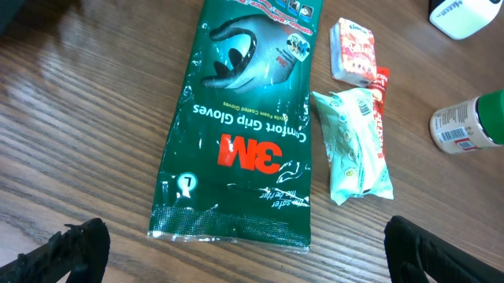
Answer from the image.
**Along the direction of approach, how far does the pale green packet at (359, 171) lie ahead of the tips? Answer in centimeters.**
around 13.6cm

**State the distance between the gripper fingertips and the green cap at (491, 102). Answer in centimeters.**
around 35.4cm

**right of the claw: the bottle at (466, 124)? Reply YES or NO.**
YES

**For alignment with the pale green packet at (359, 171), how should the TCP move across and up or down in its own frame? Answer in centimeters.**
10.3cm to the right and 6.1cm down

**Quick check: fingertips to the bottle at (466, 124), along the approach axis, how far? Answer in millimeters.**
around 226mm

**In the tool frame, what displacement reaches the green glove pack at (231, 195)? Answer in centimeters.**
1.7cm to the left, 6.3cm down and 10.3cm forward

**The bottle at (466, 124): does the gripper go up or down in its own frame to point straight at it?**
down

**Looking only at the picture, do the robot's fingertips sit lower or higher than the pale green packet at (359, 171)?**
lower

